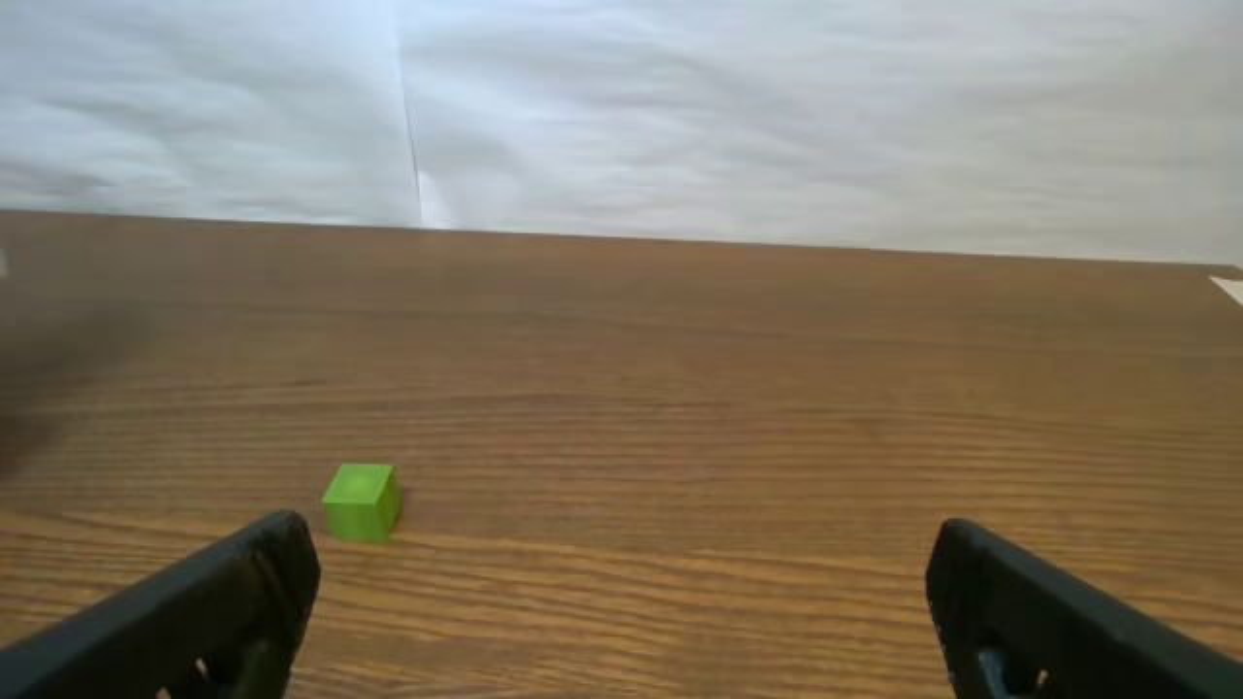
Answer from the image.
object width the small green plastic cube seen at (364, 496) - 1.4 inches.
